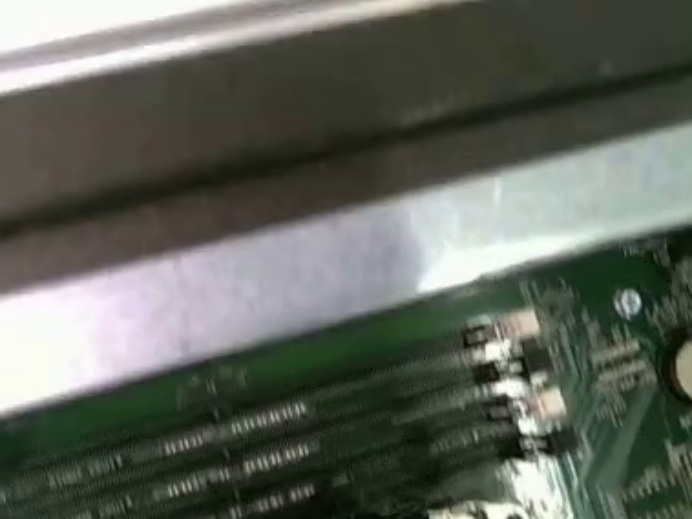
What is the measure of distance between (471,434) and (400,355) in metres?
0.028

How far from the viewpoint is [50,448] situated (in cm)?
17.8

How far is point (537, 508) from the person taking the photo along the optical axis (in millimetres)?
194

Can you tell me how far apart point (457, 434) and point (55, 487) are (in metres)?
0.103

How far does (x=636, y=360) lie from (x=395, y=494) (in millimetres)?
79

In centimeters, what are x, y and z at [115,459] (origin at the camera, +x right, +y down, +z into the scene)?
(-5.7, 5.0, 17.9)

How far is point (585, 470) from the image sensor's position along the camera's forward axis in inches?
7.80

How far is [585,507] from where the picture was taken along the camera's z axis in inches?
7.72

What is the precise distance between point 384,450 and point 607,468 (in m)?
0.063

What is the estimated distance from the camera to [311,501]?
0.184m

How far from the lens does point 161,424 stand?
0.600 feet

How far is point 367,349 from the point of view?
19.4cm

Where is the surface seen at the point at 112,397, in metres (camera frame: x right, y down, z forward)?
(-0.060, 0.035, 0.184)

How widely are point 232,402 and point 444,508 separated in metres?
0.062

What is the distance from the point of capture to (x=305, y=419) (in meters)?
0.188

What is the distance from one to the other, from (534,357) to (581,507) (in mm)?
47

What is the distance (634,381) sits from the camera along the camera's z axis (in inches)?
8.08

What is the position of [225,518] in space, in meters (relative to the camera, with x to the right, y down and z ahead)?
(-0.030, 0.065, 0.181)
